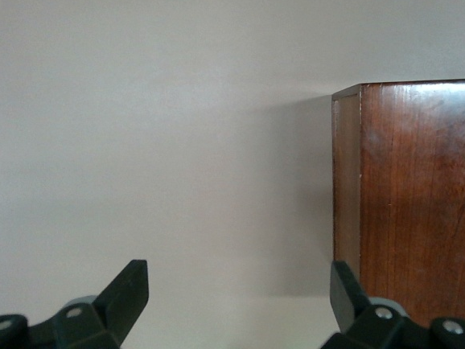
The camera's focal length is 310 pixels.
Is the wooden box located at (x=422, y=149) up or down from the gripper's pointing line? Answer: Up
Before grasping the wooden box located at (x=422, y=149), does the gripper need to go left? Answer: No
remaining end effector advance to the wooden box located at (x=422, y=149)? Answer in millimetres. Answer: 222mm
